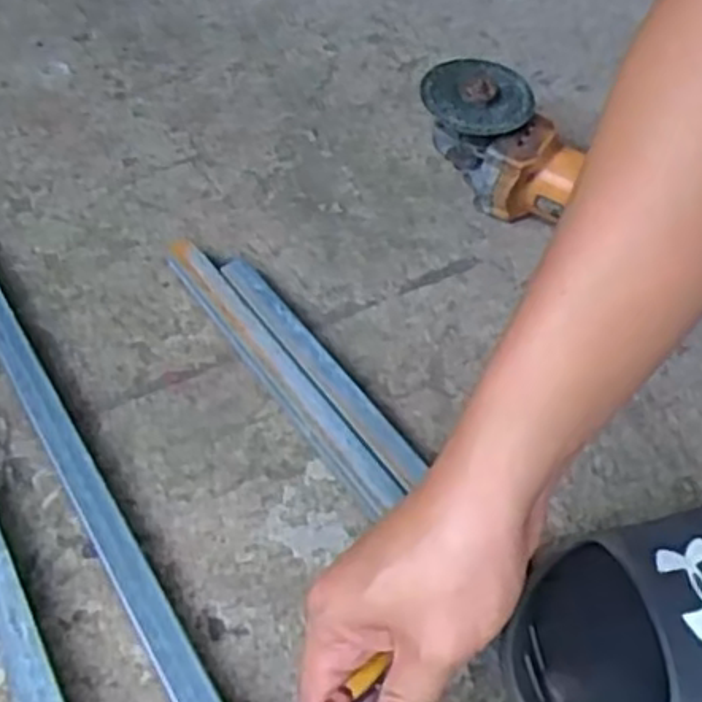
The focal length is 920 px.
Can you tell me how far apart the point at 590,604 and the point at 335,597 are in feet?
0.514

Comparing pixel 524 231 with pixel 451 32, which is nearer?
pixel 524 231

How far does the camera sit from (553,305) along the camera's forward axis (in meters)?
0.369

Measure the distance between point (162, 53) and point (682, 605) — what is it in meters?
0.643

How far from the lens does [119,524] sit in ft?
1.741

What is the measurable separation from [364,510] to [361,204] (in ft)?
0.883

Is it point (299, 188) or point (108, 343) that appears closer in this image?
point (108, 343)

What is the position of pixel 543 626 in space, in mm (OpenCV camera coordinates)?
(97, 136, 477)

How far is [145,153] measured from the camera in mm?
748

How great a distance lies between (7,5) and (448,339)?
1.851 feet

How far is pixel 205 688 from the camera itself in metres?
0.476

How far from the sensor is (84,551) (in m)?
0.539

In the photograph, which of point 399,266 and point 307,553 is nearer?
point 307,553

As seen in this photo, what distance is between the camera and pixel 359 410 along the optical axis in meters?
0.582

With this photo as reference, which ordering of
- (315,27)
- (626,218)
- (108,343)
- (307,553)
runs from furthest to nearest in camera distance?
1. (315,27)
2. (108,343)
3. (307,553)
4. (626,218)

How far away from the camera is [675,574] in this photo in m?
0.473

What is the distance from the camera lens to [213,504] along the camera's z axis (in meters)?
0.558

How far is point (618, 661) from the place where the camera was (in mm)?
457

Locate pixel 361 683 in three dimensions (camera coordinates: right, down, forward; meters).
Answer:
(0.005, 0.139, 0.410)

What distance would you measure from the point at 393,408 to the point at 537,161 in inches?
8.54

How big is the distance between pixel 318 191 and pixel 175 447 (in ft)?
0.832

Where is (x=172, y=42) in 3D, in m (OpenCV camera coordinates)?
(-0.169, -0.292, 0.848)

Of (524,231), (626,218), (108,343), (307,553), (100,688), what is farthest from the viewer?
(524,231)
